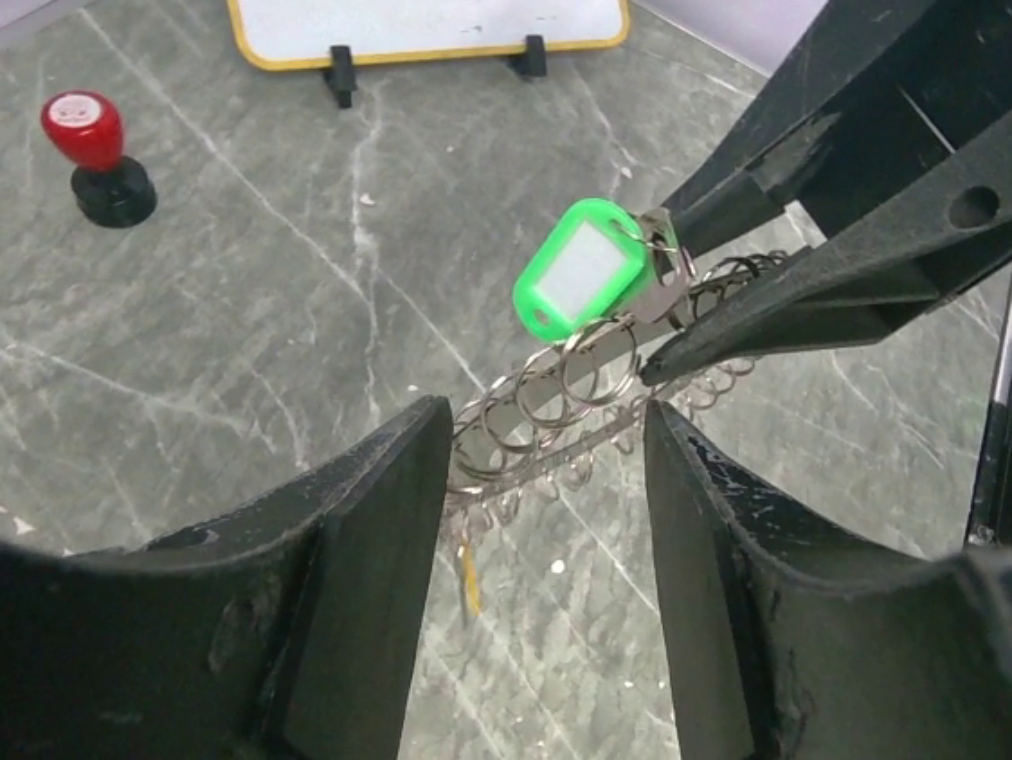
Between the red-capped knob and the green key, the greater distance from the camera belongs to the red-capped knob.
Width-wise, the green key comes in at 2 centimetres.
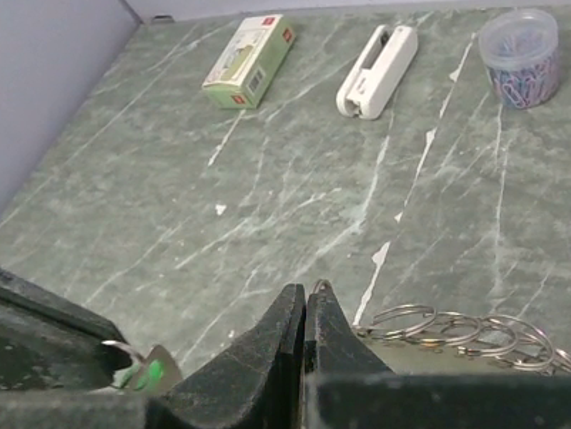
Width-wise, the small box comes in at 6 centimetres.
